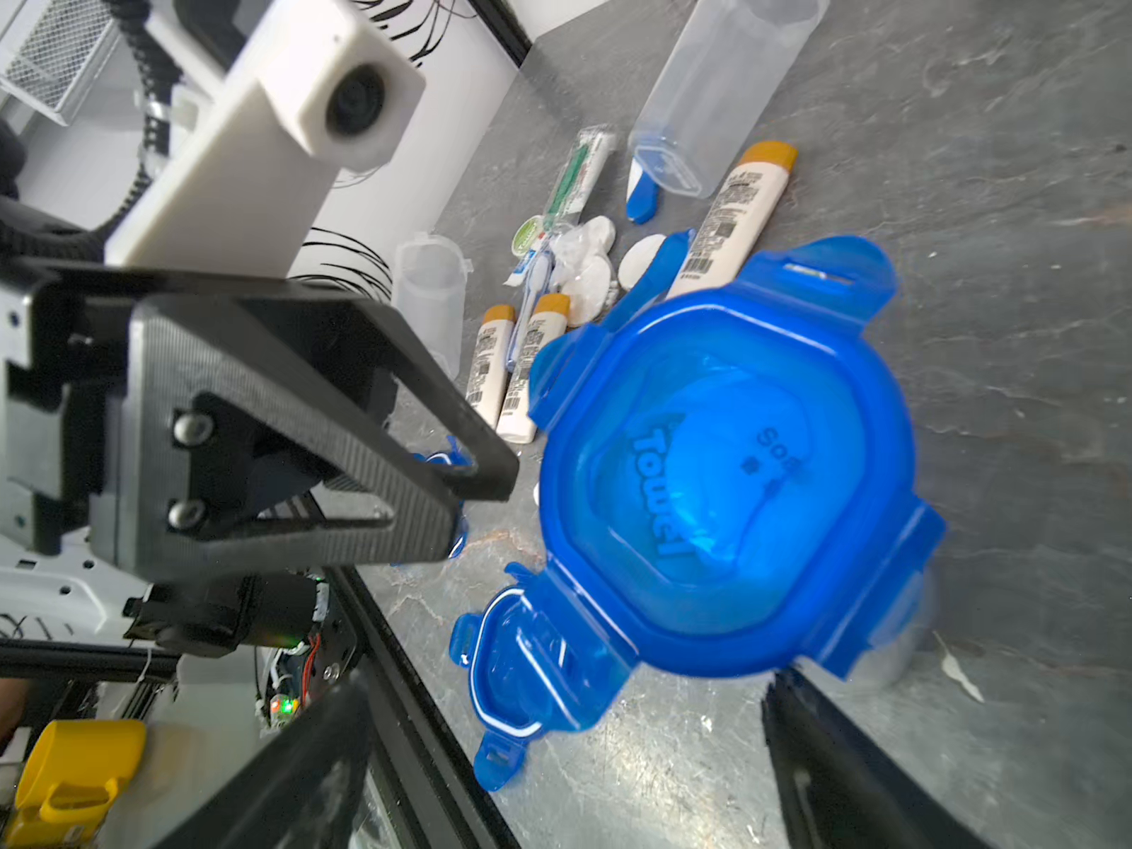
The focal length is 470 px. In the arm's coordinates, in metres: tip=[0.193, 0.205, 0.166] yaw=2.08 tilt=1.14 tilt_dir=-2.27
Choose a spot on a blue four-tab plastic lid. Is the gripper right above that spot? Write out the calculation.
Blue four-tab plastic lid: at (741, 535)
Spot straight below the gripper: (615, 698)
Error right in the image ≈ 0.035 m
Error up in the image ≈ 0.026 m
Image right, in the arm's axes = (cos(yaw), sin(yaw)) = (cos(2.08), sin(2.08)) = (-0.487, 0.873)
Image up, in the arm's axes = (-sin(yaw), cos(yaw)) = (-0.873, -0.487)
Move = error right · image right + error up · image up = 0.035 · (-0.487, 0.873) + 0.026 · (-0.873, -0.487) = (-0.040, 0.018) m
Target = tip + move = (0.193, 0.205) + (-0.040, 0.018) = (0.153, 0.223) m
Distance to move = √((-0.040)² + 0.018²) = 0.044 m
Lined up (within 0.02 m)? 0.044 ≥ 0.02, so no
